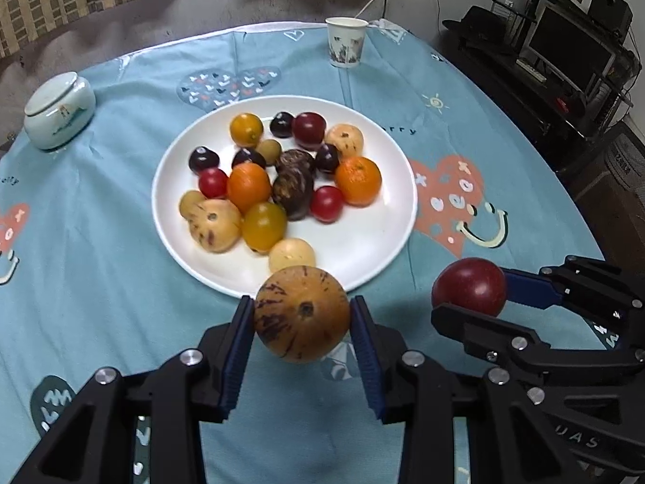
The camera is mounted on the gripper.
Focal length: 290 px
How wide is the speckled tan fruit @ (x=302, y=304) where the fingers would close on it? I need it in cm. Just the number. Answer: 3.9
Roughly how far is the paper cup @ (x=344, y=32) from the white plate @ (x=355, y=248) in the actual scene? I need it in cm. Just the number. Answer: 35.9
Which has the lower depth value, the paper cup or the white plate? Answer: white plate
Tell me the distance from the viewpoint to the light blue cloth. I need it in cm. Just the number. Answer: 16.3
